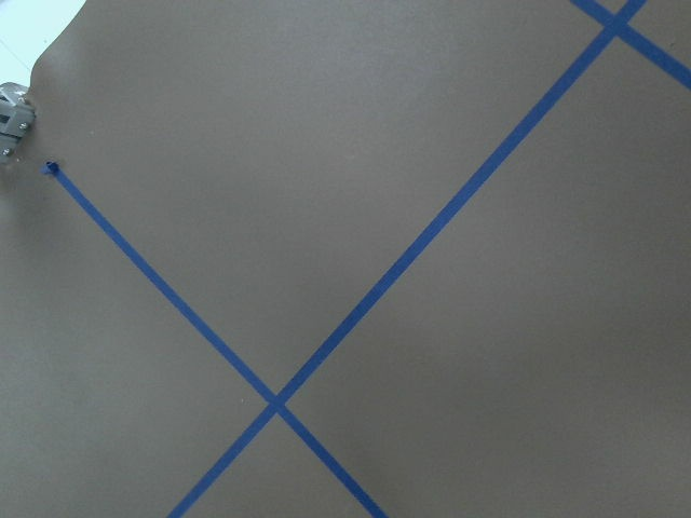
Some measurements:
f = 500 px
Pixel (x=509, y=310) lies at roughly 15 in from the camera.
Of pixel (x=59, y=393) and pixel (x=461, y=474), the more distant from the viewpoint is pixel (x=59, y=393).
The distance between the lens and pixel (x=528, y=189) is 15 in.
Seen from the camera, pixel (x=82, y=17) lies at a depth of 19 in.
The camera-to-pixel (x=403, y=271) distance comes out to 16 in.
